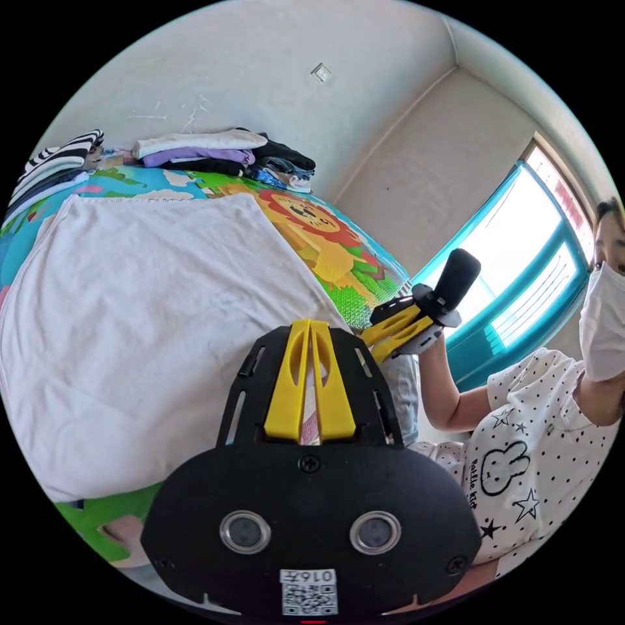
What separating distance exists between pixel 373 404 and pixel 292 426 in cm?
3.4

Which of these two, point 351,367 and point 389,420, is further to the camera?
point 351,367

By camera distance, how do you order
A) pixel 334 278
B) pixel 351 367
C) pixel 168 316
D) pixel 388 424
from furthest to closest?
pixel 334 278, pixel 168 316, pixel 351 367, pixel 388 424

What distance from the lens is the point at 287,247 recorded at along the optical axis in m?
0.28

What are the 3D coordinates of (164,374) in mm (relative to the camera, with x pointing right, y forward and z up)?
(-114, 106, -42)

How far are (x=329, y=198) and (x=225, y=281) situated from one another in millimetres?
1931

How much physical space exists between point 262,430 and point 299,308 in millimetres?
175

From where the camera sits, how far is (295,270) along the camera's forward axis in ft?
0.87

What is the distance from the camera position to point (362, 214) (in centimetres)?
165.2

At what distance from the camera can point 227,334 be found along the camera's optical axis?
0.16m

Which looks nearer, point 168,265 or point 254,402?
point 254,402

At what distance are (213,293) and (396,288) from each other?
1.726 ft

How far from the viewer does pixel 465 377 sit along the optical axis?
186.0 cm

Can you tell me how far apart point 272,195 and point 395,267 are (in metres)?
0.57

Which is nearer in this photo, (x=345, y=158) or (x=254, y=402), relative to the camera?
(x=254, y=402)

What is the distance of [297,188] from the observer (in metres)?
0.79

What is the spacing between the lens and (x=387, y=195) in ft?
4.76

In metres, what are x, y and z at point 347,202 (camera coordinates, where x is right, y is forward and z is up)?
(0.335, 1.689, 1.230)

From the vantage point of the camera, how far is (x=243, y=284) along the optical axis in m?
0.20

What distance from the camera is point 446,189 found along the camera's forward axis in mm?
1132

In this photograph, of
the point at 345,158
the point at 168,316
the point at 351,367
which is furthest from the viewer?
the point at 345,158

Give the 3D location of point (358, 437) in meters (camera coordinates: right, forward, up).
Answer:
(0.016, 0.060, -0.045)

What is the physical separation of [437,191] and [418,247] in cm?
58.5
